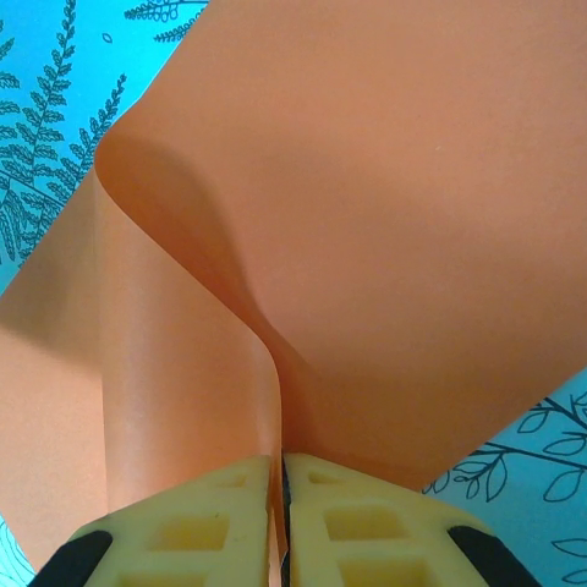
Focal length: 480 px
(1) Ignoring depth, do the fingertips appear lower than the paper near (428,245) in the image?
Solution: Yes.
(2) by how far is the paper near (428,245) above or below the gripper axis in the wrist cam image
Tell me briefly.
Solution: Estimate: 0.044 metres up.
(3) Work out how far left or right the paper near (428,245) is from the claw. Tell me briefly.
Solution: 0.026 metres to the right, roughly.
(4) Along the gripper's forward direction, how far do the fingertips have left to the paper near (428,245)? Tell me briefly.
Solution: Roughly 0.008 metres ahead of the tips.
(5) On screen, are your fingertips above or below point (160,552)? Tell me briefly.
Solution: In the shot, the fingertips are above point (160,552).
